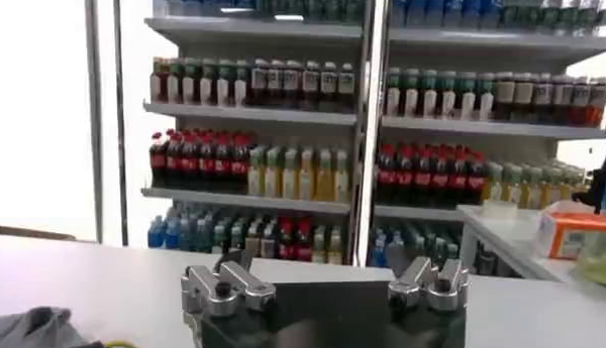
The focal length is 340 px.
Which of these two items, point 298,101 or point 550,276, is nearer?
point 550,276

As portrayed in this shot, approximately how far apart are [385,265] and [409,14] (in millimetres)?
1019

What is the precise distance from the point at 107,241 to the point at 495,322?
234.7 cm

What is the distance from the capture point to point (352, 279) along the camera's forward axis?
1.874 ft

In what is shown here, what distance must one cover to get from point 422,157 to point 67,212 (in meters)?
2.26

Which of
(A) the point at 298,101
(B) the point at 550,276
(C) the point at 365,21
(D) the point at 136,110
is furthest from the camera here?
(D) the point at 136,110

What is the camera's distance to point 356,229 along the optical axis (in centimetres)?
126.9

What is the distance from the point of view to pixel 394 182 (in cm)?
134.9

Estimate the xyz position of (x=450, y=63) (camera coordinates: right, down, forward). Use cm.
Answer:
(69.7, -52.2, 155.7)

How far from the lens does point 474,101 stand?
1302 millimetres

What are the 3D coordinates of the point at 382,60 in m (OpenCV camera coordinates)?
(0.275, -0.394, 1.156)

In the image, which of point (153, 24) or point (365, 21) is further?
point (153, 24)

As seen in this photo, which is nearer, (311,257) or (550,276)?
(550,276)

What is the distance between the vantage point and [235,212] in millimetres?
1650

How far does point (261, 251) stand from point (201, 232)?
27.0 centimetres

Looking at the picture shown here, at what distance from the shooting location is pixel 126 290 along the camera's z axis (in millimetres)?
504

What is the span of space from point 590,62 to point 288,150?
1.55m

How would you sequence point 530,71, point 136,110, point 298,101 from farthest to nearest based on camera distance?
point 136,110 → point 530,71 → point 298,101

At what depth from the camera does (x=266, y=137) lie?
67.03 inches

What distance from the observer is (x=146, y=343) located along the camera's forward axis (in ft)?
1.28

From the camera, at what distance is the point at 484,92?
129.8 cm

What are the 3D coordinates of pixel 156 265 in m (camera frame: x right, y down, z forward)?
(-0.258, 0.161, 0.589)

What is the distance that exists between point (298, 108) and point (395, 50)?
0.53 m
